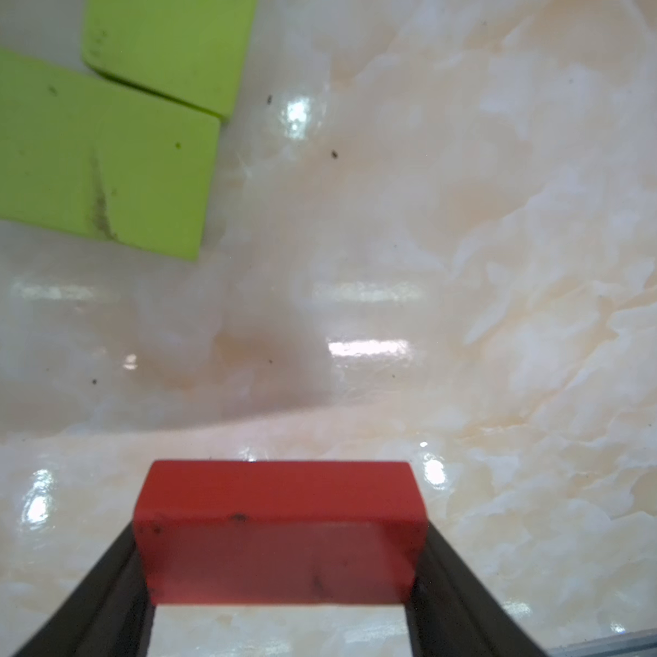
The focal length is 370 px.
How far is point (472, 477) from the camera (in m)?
0.15
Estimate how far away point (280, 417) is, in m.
0.12
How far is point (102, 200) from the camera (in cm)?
7.7
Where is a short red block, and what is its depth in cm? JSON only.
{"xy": [263, 532], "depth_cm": 7.5}
